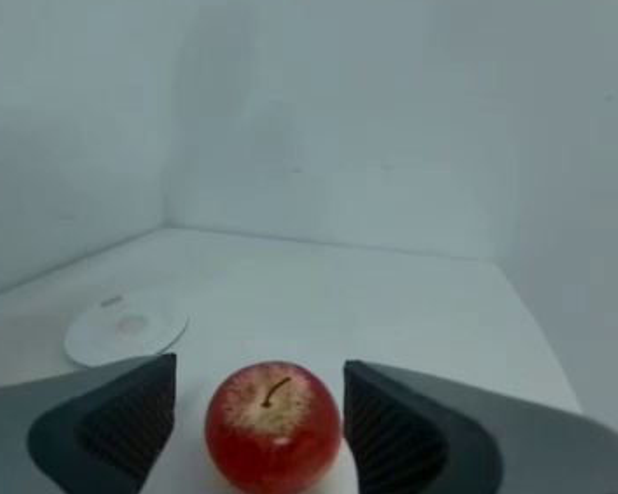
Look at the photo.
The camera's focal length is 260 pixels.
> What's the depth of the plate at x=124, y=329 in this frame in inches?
10.1 in
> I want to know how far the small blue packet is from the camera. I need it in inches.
I can't tell, because I don't see any small blue packet.
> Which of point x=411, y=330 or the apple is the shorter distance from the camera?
The apple
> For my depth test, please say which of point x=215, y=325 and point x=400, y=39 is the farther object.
Point x=400, y=39
